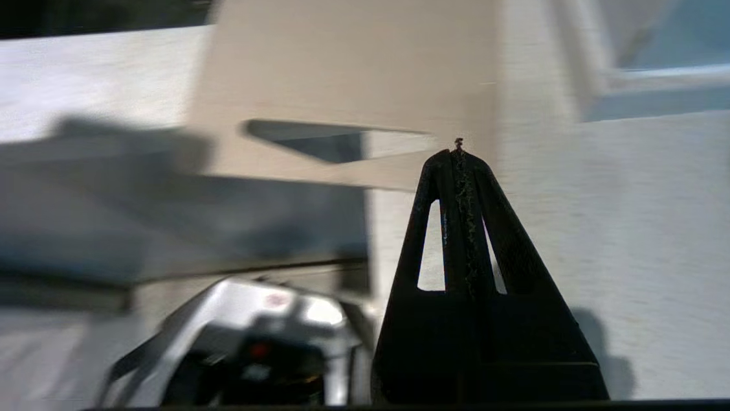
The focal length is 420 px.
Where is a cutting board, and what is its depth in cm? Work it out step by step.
Position in the image: (354, 42)
Edges: (203, 67), (496, 67)
Span in the image = 496 - 203 = 293 px
Real span ~ 25.0 cm
Distance = focal length * real span / span in the image = 420 * 25.0 / 293 = 35.8 cm
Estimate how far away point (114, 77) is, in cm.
35.6
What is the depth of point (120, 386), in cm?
86.1
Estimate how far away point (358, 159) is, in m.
0.328
